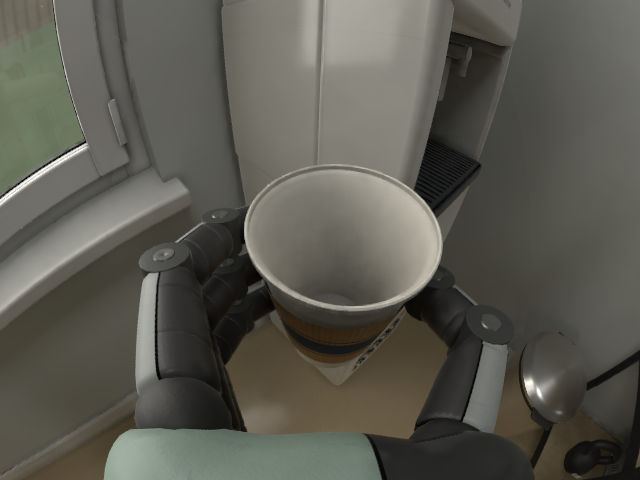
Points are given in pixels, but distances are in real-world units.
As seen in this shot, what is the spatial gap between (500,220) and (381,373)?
588 millimetres

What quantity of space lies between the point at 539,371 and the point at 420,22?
0.670 meters

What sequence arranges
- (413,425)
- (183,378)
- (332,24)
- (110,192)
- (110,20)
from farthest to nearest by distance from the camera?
1. (413,425)
2. (110,192)
3. (110,20)
4. (332,24)
5. (183,378)

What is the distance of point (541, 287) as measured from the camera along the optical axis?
0.560 meters

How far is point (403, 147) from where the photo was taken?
0.664 ft

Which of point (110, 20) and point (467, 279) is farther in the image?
point (467, 279)

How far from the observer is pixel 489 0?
13.8 centimetres

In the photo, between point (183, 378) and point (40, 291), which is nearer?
point (183, 378)

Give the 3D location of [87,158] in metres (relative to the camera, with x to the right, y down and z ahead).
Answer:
(-0.386, -0.135, 0.314)

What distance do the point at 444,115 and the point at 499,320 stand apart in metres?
0.437

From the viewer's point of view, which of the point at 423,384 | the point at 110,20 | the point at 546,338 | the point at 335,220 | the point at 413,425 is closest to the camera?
the point at 335,220

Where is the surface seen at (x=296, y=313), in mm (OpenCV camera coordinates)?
(-8, 25, 88)

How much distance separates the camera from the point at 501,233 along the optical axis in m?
0.605

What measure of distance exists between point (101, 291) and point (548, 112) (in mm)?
973

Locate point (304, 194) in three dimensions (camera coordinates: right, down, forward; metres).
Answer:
(-0.007, -0.021, 0.123)

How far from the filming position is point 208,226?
0.093 metres

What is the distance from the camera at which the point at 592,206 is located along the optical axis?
1.228 feet

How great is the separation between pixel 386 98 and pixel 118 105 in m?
0.430

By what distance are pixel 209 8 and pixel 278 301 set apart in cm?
43.1

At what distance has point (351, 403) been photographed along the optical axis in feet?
2.344

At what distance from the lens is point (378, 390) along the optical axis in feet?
2.439

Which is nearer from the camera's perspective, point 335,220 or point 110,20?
point 335,220

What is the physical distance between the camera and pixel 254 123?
1.146 feet
